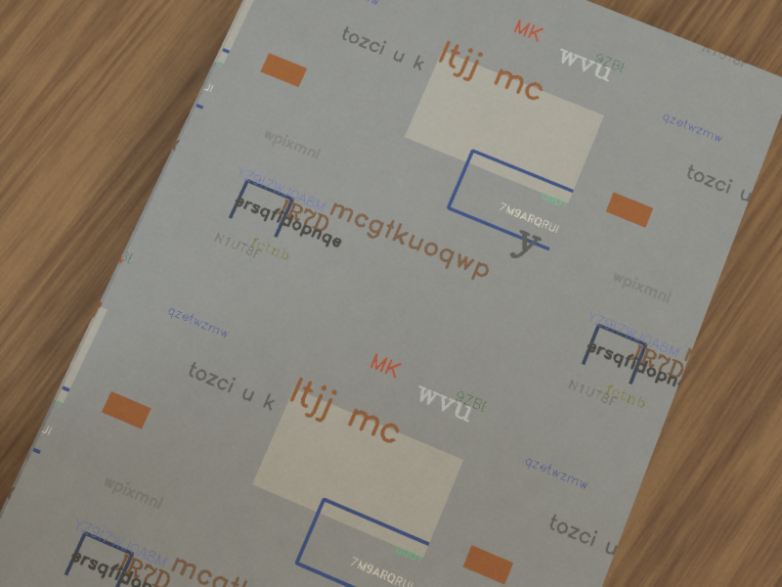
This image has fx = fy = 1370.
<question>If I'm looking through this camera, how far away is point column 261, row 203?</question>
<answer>13 inches</answer>
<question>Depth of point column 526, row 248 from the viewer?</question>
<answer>13 inches</answer>
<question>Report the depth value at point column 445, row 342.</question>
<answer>13 inches</answer>
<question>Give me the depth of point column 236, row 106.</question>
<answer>13 inches</answer>
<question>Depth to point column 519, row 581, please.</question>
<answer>12 inches</answer>
